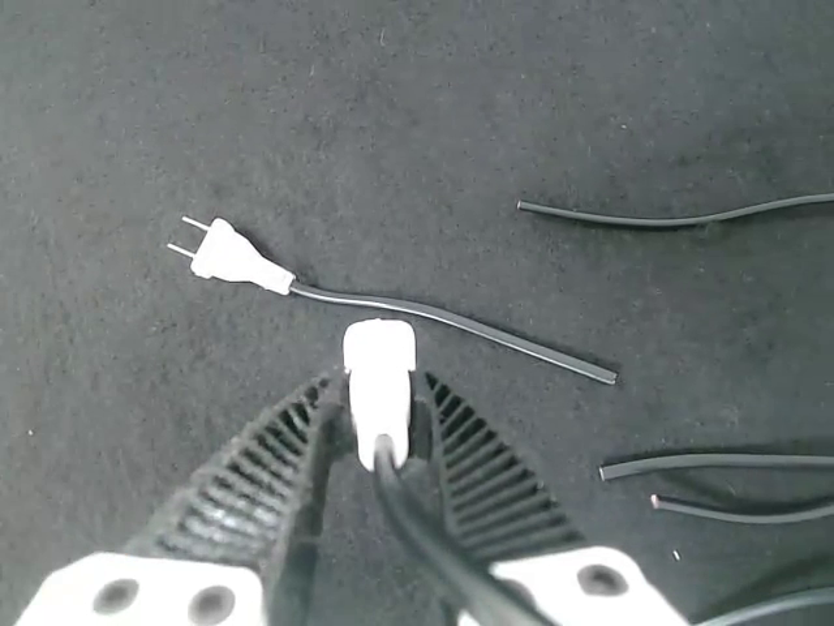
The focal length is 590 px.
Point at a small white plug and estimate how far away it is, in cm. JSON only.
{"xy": [227, 257], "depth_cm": 24.0}
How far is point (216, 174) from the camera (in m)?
0.25
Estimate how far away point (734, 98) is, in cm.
20.9
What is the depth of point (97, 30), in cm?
27.1
